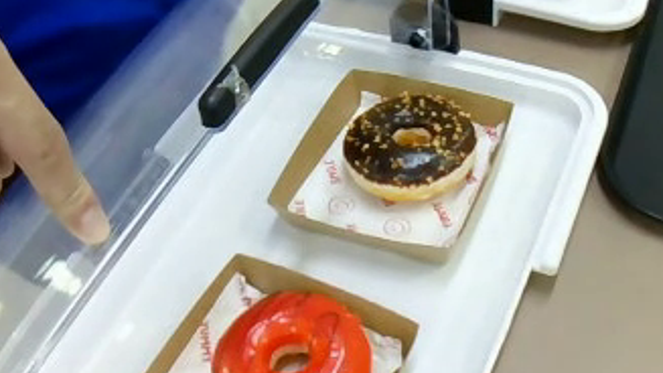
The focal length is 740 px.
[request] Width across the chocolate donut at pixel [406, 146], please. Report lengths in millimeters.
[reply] It measures about 92 millimeters.
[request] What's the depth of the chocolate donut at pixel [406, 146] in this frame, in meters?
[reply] Its depth is about 0.505 meters.
